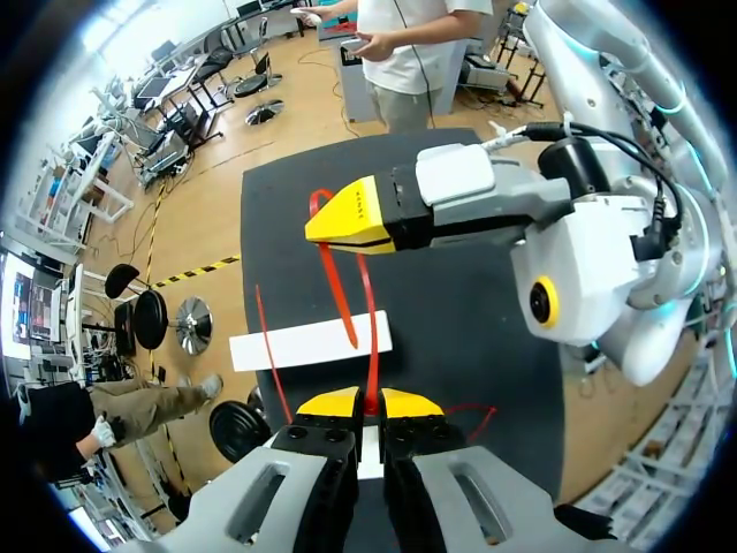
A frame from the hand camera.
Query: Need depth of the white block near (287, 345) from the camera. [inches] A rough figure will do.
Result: 14 inches
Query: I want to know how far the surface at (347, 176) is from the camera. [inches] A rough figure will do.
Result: 22 inches
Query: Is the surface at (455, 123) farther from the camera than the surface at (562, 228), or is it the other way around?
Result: the surface at (455, 123)
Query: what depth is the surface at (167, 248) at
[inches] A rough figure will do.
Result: 55 inches
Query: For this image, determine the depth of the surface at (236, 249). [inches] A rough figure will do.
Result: 54 inches
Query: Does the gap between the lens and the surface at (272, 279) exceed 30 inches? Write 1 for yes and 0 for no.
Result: 0
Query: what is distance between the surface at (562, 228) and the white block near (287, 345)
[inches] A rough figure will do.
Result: 15 inches
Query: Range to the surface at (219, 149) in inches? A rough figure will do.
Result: 62 inches
